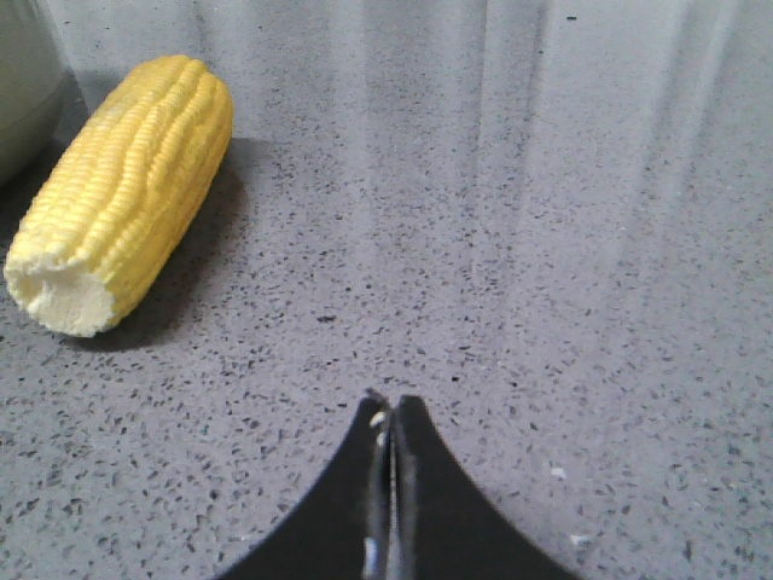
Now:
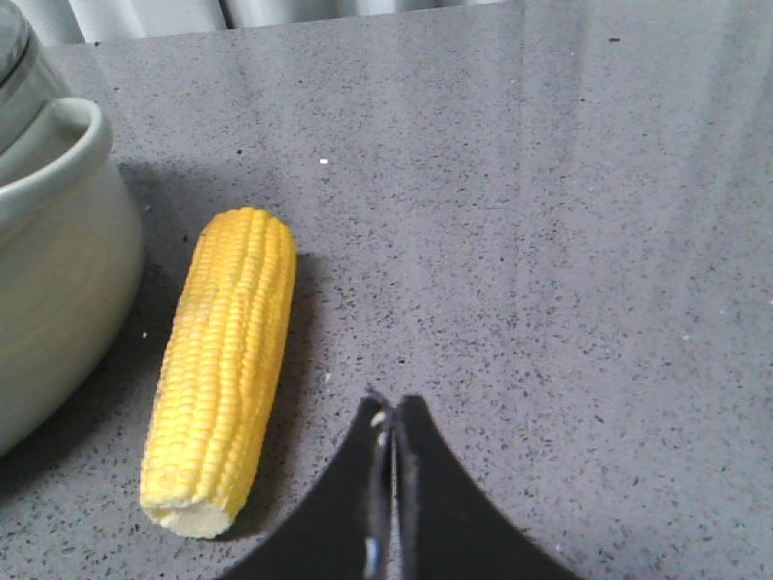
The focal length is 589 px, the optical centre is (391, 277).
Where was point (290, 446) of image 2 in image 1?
[202, 277]
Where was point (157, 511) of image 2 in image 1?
[25, 283]
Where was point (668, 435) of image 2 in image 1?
[622, 279]
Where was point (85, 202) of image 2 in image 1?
out of view
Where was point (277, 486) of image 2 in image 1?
[180, 307]
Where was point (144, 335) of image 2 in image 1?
hidden
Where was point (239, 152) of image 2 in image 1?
hidden
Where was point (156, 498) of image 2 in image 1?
[24, 256]
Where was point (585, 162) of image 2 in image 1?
[541, 91]
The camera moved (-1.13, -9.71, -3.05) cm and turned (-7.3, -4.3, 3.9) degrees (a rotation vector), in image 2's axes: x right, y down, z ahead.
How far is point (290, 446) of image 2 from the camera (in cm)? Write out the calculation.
Same point in image 1: (202, 277)
Lens distortion: small
Without the rotation = (202, 277) rotated by (7.3, 4.3, -3.9) degrees = (247, 214)
Disparity in y = 214 - 446 = -232 px
Pixels from centre = 214 - 277 = -63 px
Depth = (focal length × move down - pixels from centre × move ahead) / disparity = (589 × (-9.71) - (-63) × (-3.05)) / (-232) = (-5719.19 - 192.15) / (-232) = -5911.34 / (-232) = 25.5 cm
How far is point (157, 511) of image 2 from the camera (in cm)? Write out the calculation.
Same point in image 1: (25, 283)
Lens distortion: small
Without the rotation = (25, 283) rotated by (7.3, 4.3, -3.9) degrees = (81, 232)
Disparity in y = 232 - 511 = -279 px
Pixels from centre = 232 - 277 = -45 px
Depth = (focal length × move down - pixels from centre × move ahead) / disparity = (589 × (-9.71) - (-45) × (-3.05)) / (-279) = (-5719.19 - 137.25) / (-279) = -5856.44 / (-279) = 21.0 cm
